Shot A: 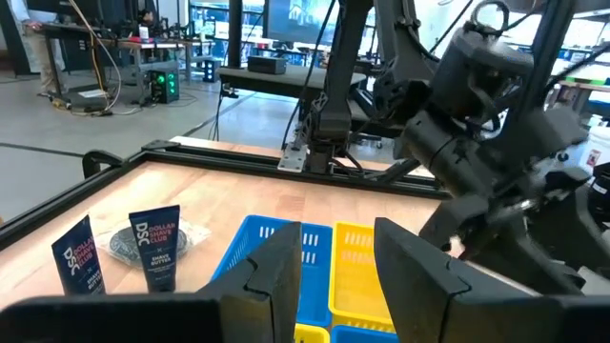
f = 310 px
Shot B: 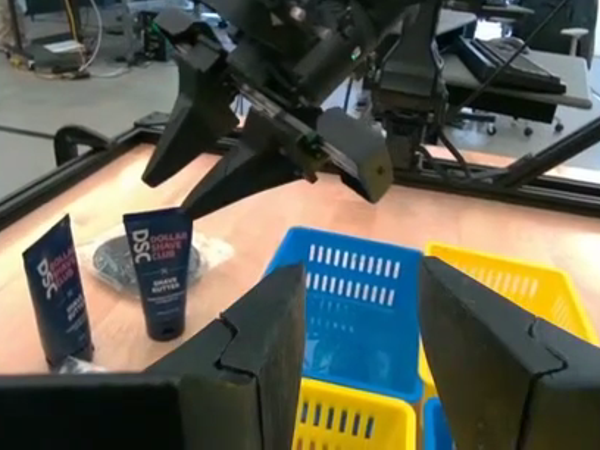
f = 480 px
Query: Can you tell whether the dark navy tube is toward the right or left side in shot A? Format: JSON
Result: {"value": "left"}
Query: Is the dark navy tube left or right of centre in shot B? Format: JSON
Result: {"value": "left"}
